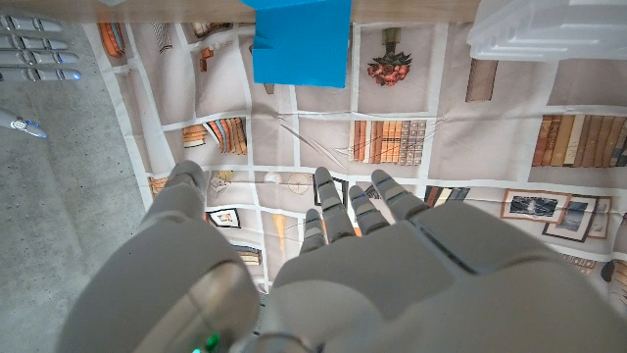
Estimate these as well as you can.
* **point-to-point distance point <409, 105>–point <381, 136> (centimeters):** 9.1
* **point-to-point distance point <489, 14>–point <558, 223> (centimeters):** 55.5
* **point-to-point distance point <68, 257>–point <68, 240> (centimeters):** 5.6
